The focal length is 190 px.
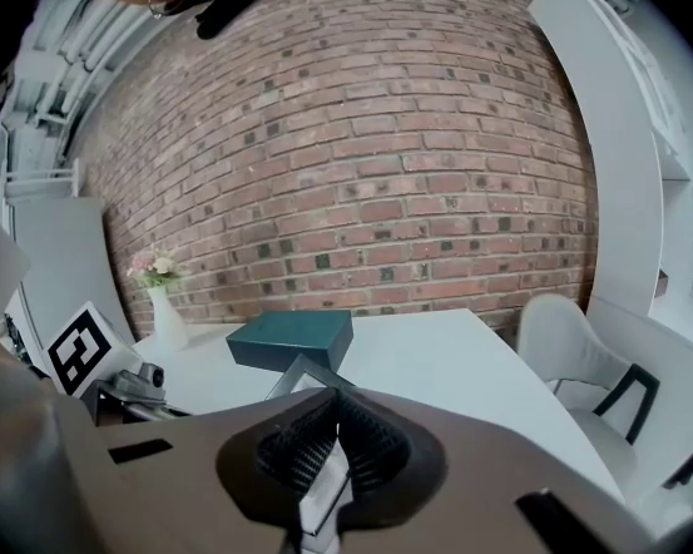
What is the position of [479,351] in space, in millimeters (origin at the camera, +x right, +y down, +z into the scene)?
(261, 141, 312)

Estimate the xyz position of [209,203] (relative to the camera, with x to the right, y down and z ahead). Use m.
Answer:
(-0.457, -0.257, 0.538)

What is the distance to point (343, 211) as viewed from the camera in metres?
0.507

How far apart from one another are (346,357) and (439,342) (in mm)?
199

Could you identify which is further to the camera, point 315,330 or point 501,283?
point 501,283

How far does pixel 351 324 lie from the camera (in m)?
0.420

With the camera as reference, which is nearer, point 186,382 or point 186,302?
point 186,382

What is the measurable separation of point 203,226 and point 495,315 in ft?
3.381

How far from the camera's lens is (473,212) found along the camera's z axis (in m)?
0.470

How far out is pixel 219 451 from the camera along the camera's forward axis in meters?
0.037

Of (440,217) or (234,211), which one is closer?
(440,217)

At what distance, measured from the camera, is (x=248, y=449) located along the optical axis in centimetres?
4.1

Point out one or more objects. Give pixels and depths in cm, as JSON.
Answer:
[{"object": "brick wall", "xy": [346, 159], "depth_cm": 47.5}]

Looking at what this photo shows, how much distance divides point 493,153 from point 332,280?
1.989 ft

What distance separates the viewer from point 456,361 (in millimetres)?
301

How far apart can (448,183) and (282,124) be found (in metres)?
0.496

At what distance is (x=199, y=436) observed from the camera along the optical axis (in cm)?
4.0

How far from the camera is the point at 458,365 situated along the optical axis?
29.1 centimetres
